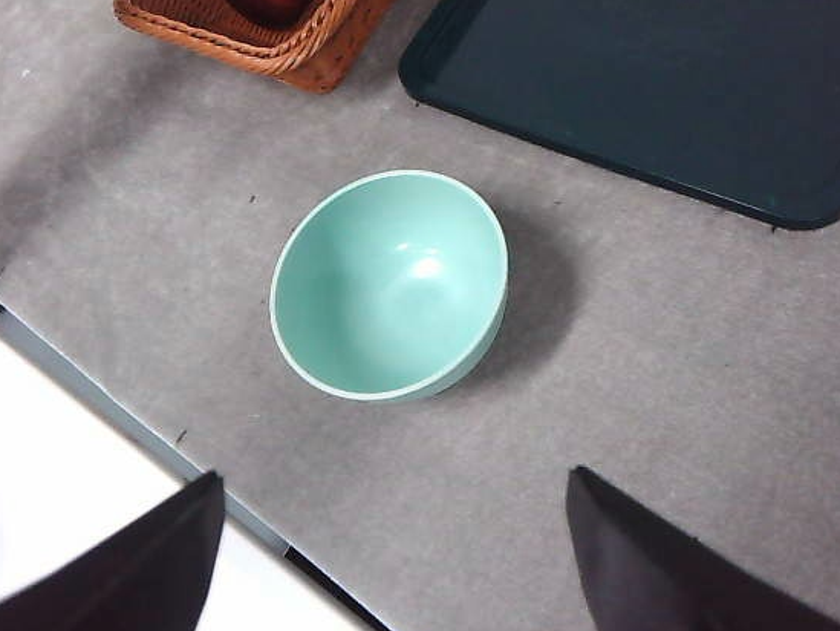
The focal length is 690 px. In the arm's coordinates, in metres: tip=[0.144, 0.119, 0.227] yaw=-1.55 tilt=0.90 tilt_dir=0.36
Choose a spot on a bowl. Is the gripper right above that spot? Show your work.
Bowl: at (390, 284)
Where the gripper would land: (577, 598)
Gap right in the image: about -0.083 m
Gap up in the image: about 0.166 m
Image right, in the arm's axes = (cos(yaw), sin(yaw)) = (cos(-1.55), sin(-1.55)) = (0.021, -1.000)
Image up, in the arm's axes = (-sin(yaw), cos(yaw)) = (1.000, 0.021)
Move = gap right * image right + gap up * image up = -0.083 * (0.021, -1.000) + 0.166 * (1.000, 0.021) = (0.164, 0.086) m
Goal = tip + move = (0.144, 0.119) + (0.164, 0.086) = (0.308, 0.205) m
Length of the move = sqrt(0.164^2 + 0.086^2) = 0.185 m
Lined up (within 0.02 m)? 0.185 >= 0.02, so no
